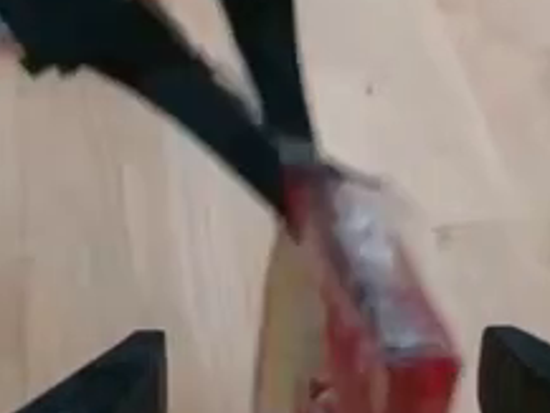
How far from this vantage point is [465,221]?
39.0 cm

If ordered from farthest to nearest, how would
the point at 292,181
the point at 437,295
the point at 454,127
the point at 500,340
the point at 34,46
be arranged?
the point at 454,127 → the point at 437,295 → the point at 292,181 → the point at 34,46 → the point at 500,340

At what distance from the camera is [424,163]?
40.5cm

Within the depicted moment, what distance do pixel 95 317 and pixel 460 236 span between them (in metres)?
0.171

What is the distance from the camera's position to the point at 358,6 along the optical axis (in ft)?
1.501

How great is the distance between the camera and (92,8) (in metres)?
0.166

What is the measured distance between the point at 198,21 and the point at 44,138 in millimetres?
108

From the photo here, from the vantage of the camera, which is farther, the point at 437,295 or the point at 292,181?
the point at 437,295

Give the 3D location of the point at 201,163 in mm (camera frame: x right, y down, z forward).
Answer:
(-35, -20, 387)

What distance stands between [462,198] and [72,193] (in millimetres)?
184

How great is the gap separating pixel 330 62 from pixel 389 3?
58 mm

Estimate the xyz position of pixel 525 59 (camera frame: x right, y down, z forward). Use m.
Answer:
(0.135, -0.080, 0.451)

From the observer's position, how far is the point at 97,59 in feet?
0.560

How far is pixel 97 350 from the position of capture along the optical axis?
33.2 cm

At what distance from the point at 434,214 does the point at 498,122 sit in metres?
0.070

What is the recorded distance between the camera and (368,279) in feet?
0.519

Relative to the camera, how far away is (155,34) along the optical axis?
6.80 inches

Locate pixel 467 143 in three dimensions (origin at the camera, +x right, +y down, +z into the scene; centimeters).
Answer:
(9.6, -3.2, 41.6)

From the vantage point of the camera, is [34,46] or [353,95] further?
[353,95]

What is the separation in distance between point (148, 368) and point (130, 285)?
0.865 feet

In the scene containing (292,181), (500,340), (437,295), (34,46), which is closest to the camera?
(500,340)

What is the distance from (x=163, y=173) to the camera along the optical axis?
38.1 cm
